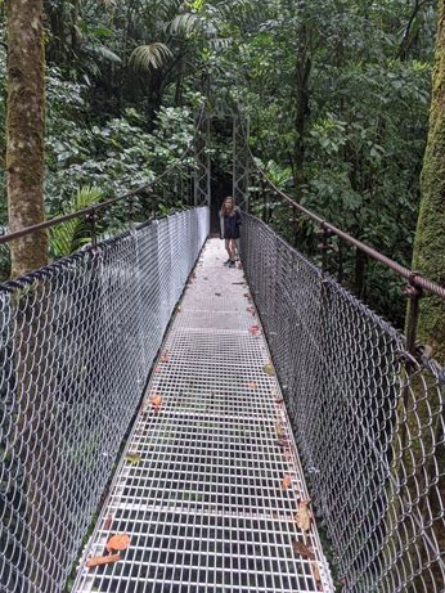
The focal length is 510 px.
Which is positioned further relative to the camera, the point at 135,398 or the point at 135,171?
the point at 135,171

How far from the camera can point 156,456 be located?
2.34 metres

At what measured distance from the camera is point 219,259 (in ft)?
28.6

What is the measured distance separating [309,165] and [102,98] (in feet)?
16.9

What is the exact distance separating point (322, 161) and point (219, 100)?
360cm

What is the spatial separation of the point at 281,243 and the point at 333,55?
2447mm

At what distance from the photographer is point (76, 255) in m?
1.65

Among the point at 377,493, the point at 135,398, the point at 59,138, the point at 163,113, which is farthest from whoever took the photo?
the point at 163,113

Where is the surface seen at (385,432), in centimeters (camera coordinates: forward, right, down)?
(143, 46, 39)

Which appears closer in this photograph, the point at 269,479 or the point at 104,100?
the point at 269,479

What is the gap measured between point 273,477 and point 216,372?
119 centimetres

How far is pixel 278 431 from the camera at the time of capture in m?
2.64

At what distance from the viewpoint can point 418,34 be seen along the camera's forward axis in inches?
183

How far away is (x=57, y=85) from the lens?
469cm

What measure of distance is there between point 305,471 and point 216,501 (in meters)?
0.43

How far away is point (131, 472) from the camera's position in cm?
220

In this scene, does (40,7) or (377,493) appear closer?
(377,493)

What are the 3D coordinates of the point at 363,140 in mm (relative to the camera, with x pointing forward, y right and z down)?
(4108, 1157, -1278)

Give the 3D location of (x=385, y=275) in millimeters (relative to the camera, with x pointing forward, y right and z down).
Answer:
(5210, 1690, -214)

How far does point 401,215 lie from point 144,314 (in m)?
3.04

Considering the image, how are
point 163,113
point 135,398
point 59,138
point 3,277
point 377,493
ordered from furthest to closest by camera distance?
point 163,113
point 59,138
point 3,277
point 135,398
point 377,493

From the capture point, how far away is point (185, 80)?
1023 centimetres

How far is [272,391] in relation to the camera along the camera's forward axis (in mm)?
3126
